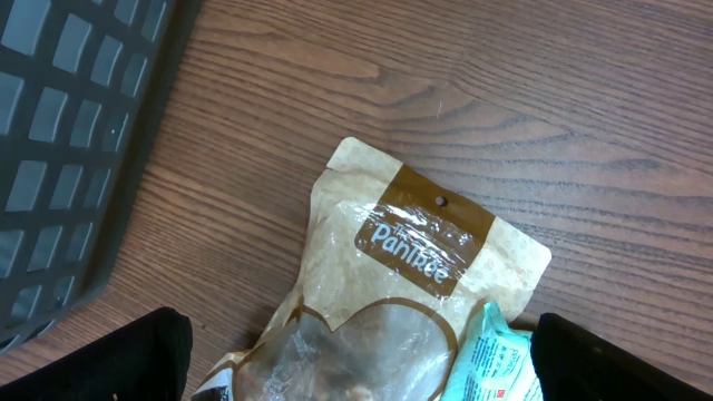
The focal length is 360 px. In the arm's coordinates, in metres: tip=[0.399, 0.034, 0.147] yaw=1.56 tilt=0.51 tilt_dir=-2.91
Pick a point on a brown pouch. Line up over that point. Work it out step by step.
Brown pouch: pixel (412, 256)
Going straight down, the gripper lands at: (383, 265)
Error right in the picture ~ 0.018 m
Error up in the picture ~ 0.005 m
Picture right, in the arm's axes = (cos(yaw), sin(yaw)) = (cos(1.56), sin(1.56)) = (0.011, 1.000)
Picture up, in the arm's axes = (-sin(yaw), cos(yaw)) = (-1.000, 0.011)
Move = error right * picture right + error up * picture up = 0.018 * (0.011, 1.000) + 0.005 * (-1.000, 0.011) = (-0.005, 0.018) m
New position = tip + move = (0.399, 0.034) + (-0.005, 0.018) = (0.394, 0.052) m
Distance to move = sqrt((-0.005)**2 + 0.018**2) = 0.019 m
Lined up before moving (within 0.02 m)? 0.019 < 0.02, so yes
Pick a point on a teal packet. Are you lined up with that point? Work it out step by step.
Teal packet: pixel (494, 374)
Going straight down, the gripper lands at: (383, 265)
Error right in the picture ~ 0.065 m
Error up in the picture ~ -0.059 m
Picture right, in the arm's axes = (cos(yaw), sin(yaw)) = (cos(1.56), sin(1.56)) = (0.011, 1.000)
Picture up, in the arm's axes = (-sin(yaw), cos(yaw)) = (-1.000, 0.011)
Move = error right * picture right + error up * picture up = 0.065 * (0.011, 1.000) + (-0.059) * (-1.000, 0.011) = (0.060, 0.064) m
New position = tip + move = (0.399, 0.034) + (0.060, 0.064) = (0.459, 0.098) m
Distance to move = sqrt(0.060**2 + 0.064**2) = 0.088 m
Lined up (within 0.02 m)? 0.088 >= 0.02, so no
